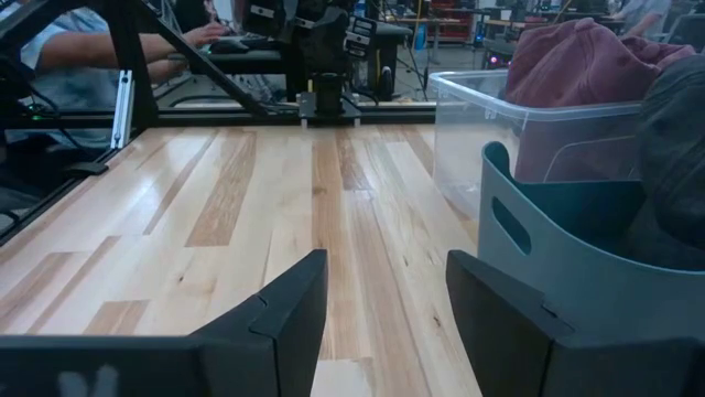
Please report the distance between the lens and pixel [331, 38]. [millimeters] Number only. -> 488
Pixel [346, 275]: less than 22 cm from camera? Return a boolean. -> False
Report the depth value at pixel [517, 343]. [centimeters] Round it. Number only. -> 7
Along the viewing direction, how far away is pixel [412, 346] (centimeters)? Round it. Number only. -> 27
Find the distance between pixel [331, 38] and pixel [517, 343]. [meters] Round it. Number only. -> 0.49
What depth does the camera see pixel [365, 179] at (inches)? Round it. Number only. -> 21
